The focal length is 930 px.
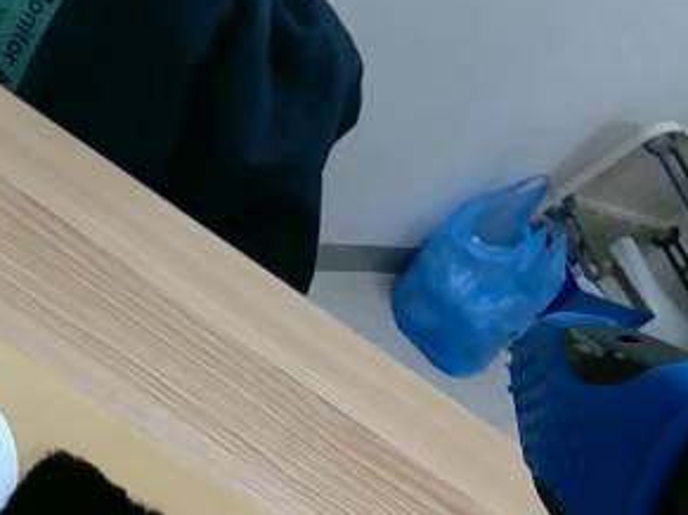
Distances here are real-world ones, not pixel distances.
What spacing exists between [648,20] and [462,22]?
17.13 inches

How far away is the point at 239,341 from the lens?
1.671 ft

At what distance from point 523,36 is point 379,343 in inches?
25.75

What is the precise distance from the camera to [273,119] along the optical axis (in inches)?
25.93

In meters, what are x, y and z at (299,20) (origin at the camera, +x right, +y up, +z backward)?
(-0.034, 0.169, -0.676)

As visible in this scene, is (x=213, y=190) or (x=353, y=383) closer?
(x=353, y=383)

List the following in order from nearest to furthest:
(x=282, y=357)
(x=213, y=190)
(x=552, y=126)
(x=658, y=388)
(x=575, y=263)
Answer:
1. (x=658, y=388)
2. (x=282, y=357)
3. (x=213, y=190)
4. (x=552, y=126)
5. (x=575, y=263)

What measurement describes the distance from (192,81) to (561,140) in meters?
1.458

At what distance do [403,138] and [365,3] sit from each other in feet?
1.141

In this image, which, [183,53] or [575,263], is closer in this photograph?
[183,53]

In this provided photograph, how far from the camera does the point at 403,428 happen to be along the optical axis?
1.788 feet

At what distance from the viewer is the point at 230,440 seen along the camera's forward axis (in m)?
0.455

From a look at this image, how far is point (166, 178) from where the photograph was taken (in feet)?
2.082

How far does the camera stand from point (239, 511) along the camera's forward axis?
0.291m

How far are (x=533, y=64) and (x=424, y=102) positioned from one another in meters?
0.217

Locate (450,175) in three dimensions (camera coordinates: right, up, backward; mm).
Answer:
(202, 157, -1864)

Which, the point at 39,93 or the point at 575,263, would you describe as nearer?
the point at 39,93

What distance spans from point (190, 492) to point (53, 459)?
0.154 ft

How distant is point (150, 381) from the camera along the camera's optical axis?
1.472ft

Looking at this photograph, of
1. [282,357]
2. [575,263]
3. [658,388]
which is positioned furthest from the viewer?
[575,263]

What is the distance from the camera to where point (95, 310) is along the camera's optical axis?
0.458 m

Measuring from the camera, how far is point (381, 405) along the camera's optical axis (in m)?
0.547

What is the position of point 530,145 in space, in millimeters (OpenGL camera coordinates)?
(363, 220, -1914)
